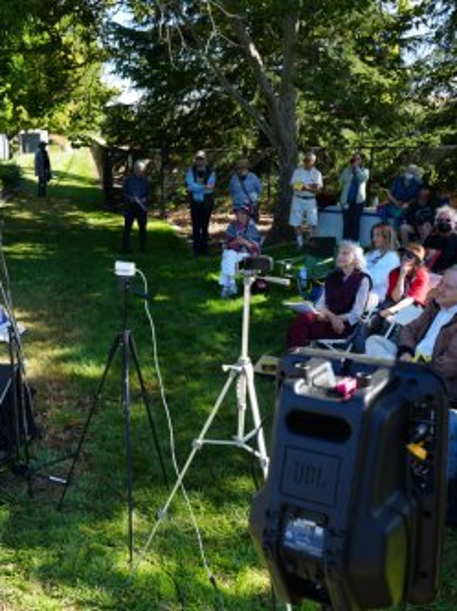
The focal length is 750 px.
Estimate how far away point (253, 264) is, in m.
4.01
